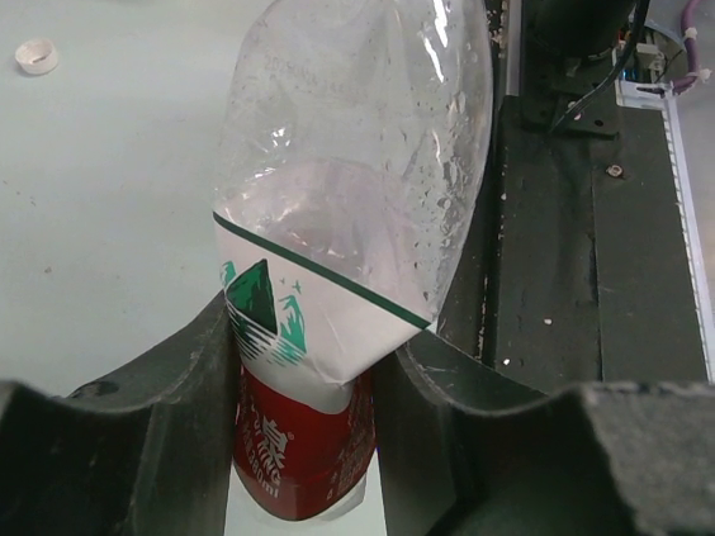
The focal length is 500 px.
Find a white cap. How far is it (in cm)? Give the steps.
Pixel: (37, 57)
Edge pixels: (20, 65), (54, 48)
Size in the image = √((54 - 20)² + (65 - 48)²) = 38 px
Real size ≈ 3.1 cm
Depth = focal length × real size / size in the image = 500 × 3.1 / 38 = 40.8 cm
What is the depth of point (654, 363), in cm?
28.2
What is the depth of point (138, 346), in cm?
29.3
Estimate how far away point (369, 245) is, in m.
0.100
